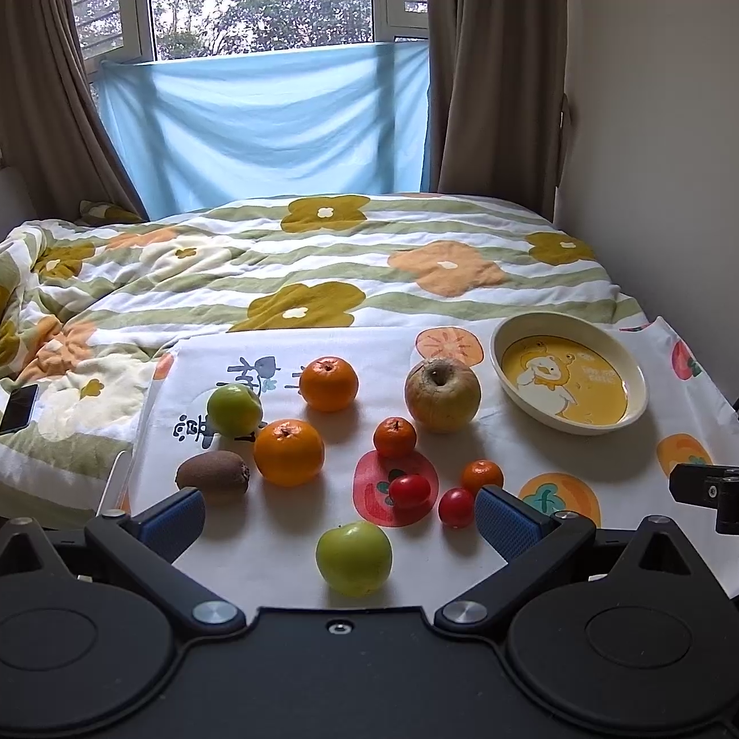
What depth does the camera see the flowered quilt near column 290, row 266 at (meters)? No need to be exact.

1.04 m.

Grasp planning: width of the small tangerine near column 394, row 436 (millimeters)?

I'd put it at 40 mm.

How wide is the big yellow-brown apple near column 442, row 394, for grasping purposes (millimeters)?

Around 72 mm, I'd say.

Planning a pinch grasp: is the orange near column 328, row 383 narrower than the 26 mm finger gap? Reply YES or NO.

NO

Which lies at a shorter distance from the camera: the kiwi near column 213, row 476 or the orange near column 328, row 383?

The kiwi is the nearer one.

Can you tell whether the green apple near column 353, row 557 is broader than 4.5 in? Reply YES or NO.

NO

